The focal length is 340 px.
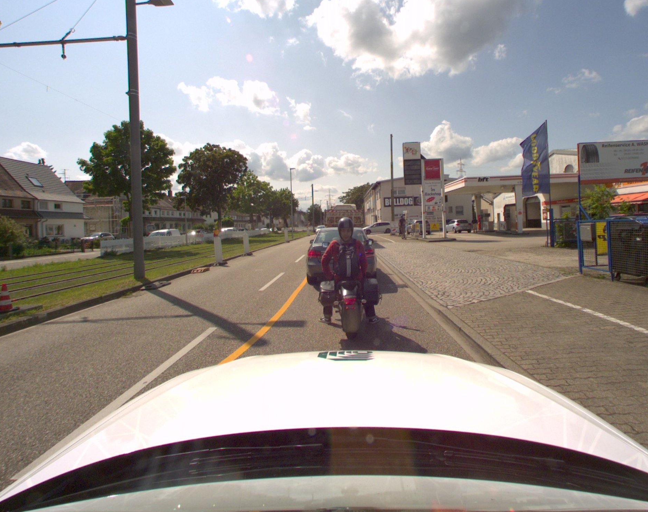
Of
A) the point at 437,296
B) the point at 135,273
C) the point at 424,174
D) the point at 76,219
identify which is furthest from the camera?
the point at 76,219

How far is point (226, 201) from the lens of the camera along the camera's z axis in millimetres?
47209

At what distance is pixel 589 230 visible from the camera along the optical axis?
7404 millimetres

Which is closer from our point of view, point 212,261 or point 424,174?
point 212,261

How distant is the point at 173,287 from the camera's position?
9788 millimetres

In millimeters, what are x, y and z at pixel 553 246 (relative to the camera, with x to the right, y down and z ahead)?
(11089, -484, 15663)

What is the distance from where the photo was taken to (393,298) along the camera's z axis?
22.9ft

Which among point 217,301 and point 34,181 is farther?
point 34,181

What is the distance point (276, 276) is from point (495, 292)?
6163 mm

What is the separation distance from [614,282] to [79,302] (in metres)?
11.4

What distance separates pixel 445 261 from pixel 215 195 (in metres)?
33.6

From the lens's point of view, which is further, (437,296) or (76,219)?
(76,219)

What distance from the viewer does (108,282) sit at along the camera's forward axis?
10892 mm

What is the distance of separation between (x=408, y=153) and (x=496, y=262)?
15828mm

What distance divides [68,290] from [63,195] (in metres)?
42.2

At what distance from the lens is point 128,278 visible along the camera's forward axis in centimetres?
1157

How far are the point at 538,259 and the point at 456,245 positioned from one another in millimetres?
7691

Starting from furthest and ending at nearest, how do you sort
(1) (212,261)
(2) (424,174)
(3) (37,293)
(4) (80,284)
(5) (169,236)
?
(5) (169,236), (2) (424,174), (1) (212,261), (4) (80,284), (3) (37,293)

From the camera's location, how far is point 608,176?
25.4 ft

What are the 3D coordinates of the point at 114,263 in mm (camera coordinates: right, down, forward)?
(-10643, 326, 17871)

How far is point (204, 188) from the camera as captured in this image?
38.8 meters

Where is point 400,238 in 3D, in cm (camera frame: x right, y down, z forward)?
(679, -159, 2917)

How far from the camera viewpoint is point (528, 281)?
744cm
